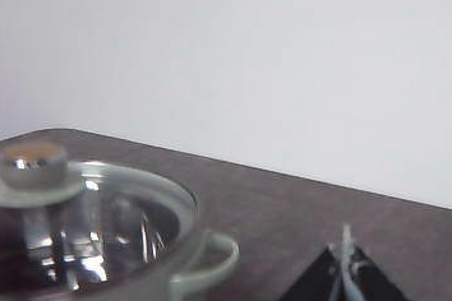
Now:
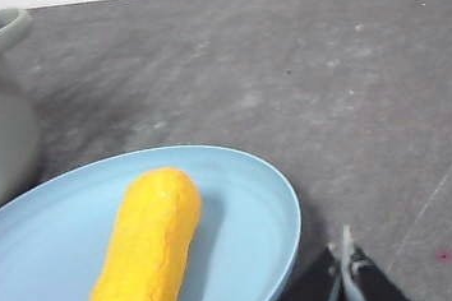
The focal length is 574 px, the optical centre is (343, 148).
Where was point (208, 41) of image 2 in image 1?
hidden
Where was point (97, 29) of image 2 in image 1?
[262, 204]
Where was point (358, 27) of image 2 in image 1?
out of view
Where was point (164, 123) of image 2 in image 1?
out of view
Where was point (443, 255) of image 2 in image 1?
out of view
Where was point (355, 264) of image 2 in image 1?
on the gripper
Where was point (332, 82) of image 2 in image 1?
out of view
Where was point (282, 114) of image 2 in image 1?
out of view
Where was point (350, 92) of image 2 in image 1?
out of view
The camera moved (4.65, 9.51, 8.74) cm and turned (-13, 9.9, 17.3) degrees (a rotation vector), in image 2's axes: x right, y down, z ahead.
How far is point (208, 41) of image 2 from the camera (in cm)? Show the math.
Same point in image 1: hidden, so can't triangulate
Depth by eye ≈ 61.1 cm
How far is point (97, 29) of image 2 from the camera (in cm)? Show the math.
Same point in image 1: (262, 204)
Lens distortion: small
Corrected for the turn = (262, 204) rotated by (13, -9.9, -17.3) degrees = (160, 112)
Parallax in y = 112 − 29 = 83 px
Pixels from centre = 112 − 148 = -36 px
Depth = (focal length × move down − pixels from centre × move ahead) ÷ parallax = (574 × 9.51 − (-36) × 8.74) ÷ 83 = (5458.74 − (-314.64)) ÷ 83 = 5773.38 ÷ 83 = 69.6 cm
